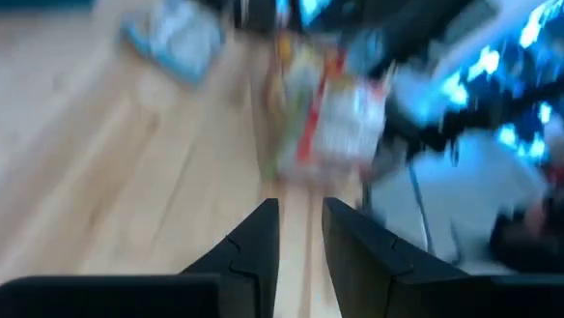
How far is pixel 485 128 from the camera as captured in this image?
69.0cm

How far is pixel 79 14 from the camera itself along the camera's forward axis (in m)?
0.38

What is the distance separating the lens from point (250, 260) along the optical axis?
0.06m

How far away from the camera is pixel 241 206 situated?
357 millimetres

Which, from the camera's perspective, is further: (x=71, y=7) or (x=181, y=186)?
(x=71, y=7)

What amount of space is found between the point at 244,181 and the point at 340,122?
13.4 centimetres

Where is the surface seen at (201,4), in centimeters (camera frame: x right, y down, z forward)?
(-14.2, -27.2, 54.5)

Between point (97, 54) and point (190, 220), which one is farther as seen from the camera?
point (97, 54)

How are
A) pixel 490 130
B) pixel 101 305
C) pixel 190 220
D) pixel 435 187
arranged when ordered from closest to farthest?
pixel 101 305
pixel 190 220
pixel 490 130
pixel 435 187

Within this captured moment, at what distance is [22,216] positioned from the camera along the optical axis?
0.23 m

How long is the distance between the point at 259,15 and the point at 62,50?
257mm

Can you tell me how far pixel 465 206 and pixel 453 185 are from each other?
0.20 m

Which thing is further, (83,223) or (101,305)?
(83,223)

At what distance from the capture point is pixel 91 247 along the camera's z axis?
0.25 m

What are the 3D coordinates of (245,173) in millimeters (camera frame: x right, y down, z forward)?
(-45, 18, 387)

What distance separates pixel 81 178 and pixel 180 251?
0.11 meters

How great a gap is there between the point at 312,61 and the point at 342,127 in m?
0.16

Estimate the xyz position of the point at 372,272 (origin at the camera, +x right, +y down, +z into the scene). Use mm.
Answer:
(19, 24, 66)

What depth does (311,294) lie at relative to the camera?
34.5 cm

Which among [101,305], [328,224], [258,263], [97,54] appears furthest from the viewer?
[97,54]

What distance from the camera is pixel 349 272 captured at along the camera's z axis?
7.9 cm

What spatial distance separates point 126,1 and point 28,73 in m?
0.20

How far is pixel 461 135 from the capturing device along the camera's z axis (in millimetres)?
722
